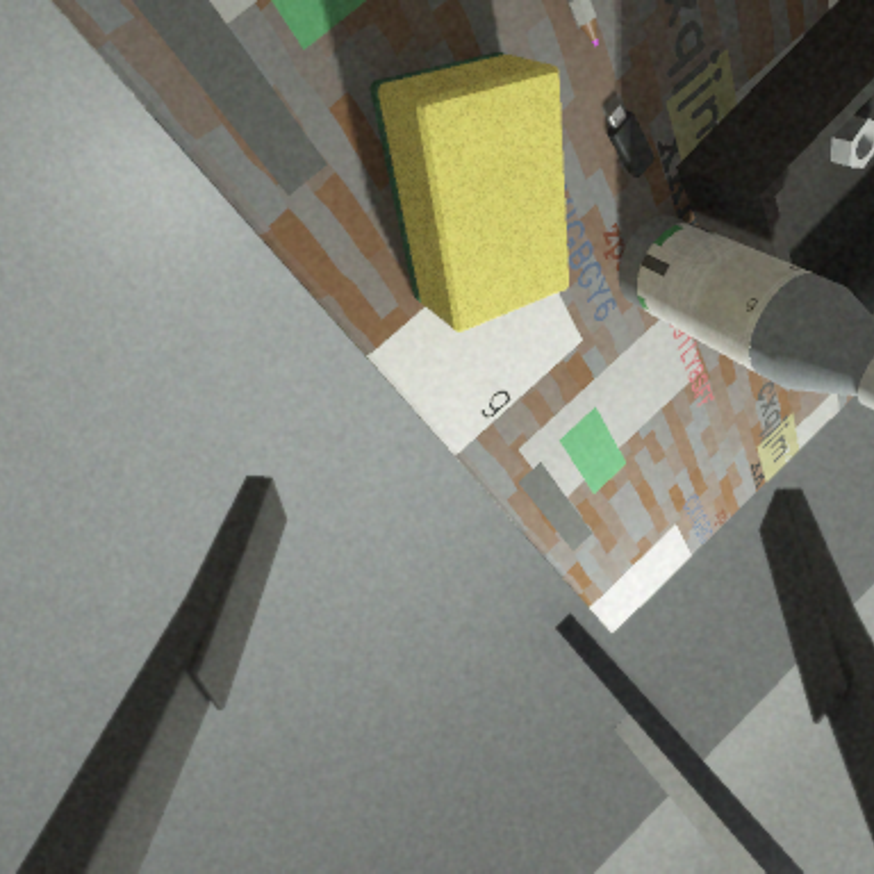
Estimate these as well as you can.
[INFO] gripper lateral delta to the nut at (859, 137) (mm; positive means left): -186
[INFO] the plug at (629, 142) vs the sponge at (476, 183) closer to fingers: sponge
[INFO] sideways offset of the spot at (574, 85) from fingertips (mm; count left as positive): -18
[INFO] the spot at (852, 185) forward distance from tips along the approach axis (mm): 339
[INFO] the bottle at (770, 315) L/R of the gripper: right
[INFO] fingertip distance (the spot at (417, 228)) (mm): 162
[INFO] lateral move to align with the spot at (852, 185) (mm; count left as positive): -203
[INFO] the nut at (859, 137) offset from the fingertips along pointing direction (mm): 316
